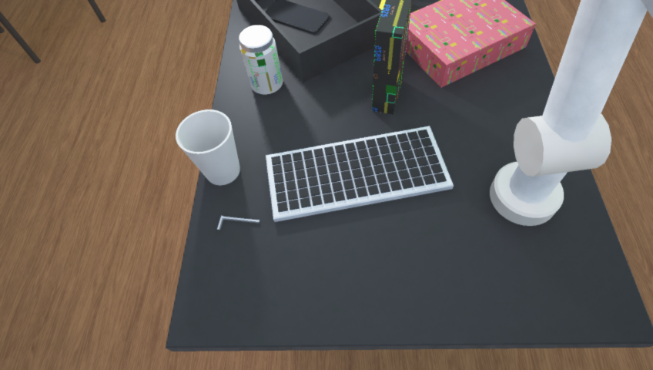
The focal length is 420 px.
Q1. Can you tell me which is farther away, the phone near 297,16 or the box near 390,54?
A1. The phone is further.

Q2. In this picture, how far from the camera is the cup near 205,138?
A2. 71.8 centimeters.

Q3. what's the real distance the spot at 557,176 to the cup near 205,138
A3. Estimated: 54.8 centimeters.

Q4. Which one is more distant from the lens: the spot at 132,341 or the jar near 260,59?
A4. That's the spot at 132,341.

